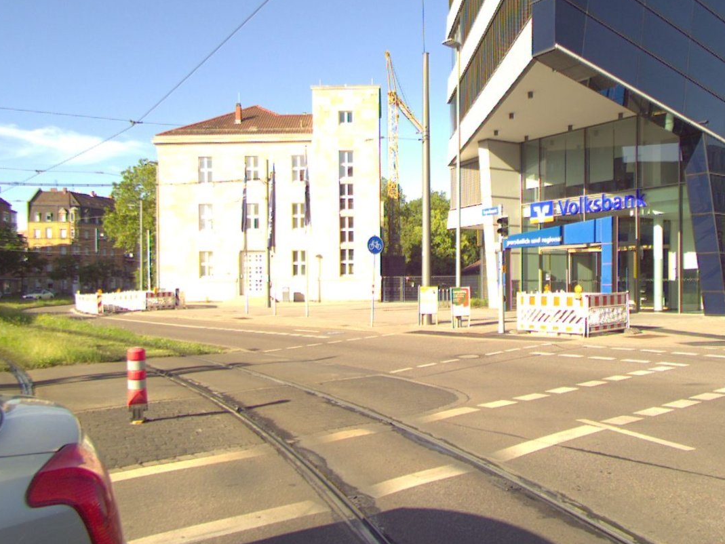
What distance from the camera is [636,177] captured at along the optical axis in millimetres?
29691

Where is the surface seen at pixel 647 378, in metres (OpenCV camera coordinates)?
(4.05, 1.46, 9.53)

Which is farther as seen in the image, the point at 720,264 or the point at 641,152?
the point at 641,152

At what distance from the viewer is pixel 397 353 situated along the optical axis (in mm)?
13909

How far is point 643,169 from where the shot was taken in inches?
1159

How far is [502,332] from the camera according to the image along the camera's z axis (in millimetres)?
17355

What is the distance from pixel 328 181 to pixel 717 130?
99.0 ft

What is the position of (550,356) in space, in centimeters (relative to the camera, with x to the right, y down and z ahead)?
(350, 151, 1247)

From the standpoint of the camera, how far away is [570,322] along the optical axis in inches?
679

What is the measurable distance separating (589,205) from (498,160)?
5.14 metres

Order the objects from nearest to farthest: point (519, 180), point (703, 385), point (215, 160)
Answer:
point (703, 385) → point (519, 180) → point (215, 160)

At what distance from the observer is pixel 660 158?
29.2 meters

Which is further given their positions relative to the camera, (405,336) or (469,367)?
(405,336)

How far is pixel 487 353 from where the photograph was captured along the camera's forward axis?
1330 centimetres

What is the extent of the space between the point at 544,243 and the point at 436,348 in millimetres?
20323

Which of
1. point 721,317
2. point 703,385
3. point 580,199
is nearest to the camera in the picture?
point 703,385

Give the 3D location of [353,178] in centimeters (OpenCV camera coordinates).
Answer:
(-65, -663, 4988)

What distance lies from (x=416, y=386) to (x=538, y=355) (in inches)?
151

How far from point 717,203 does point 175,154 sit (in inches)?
1548

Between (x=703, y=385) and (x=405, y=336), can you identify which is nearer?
(x=703, y=385)

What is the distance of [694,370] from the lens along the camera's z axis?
10163 mm

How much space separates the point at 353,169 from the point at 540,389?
41985 millimetres

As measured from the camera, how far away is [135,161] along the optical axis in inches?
3041
